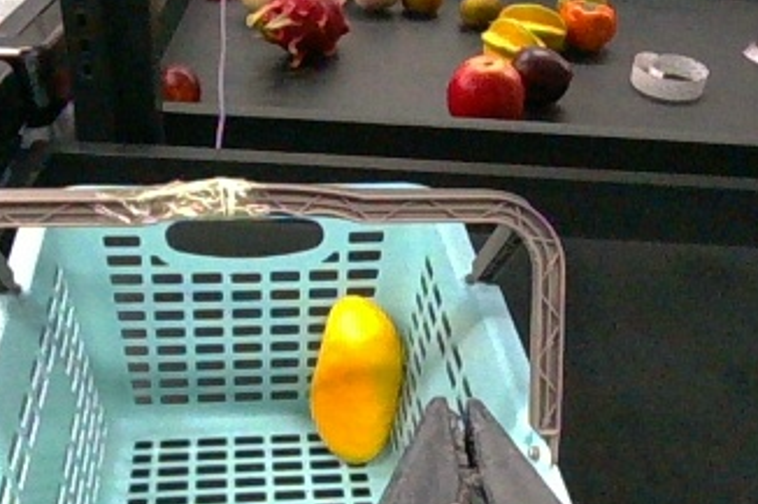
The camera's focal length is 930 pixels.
Input: What does the mango located at [359, 375] measure lengthwise (meters)? Just the number.
Output: 0.119
Input: How wide is the mango located at [359, 375] from the gripper's point of view (meters)? Just the number.
Output: 0.064
